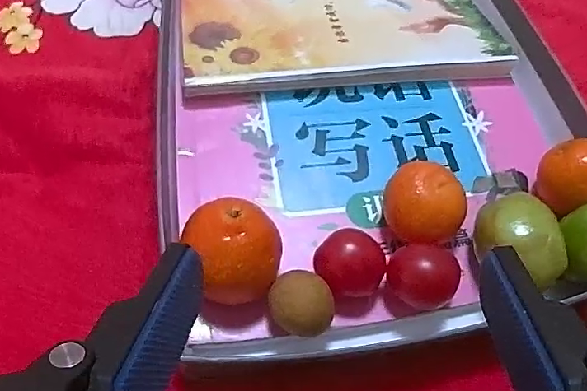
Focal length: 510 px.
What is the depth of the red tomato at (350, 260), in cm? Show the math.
Real size ≈ 2.9 cm
Endpoints: (329, 235), (374, 290)
Apparent size = √((374 - 329)² + (290 - 235)²) = 71 px
Depth = focal length · real size / apparent size = 510 · 2.9 / 71 = 20.8 cm
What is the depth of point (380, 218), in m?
0.235
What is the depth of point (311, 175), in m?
0.244
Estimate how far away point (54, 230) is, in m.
0.204
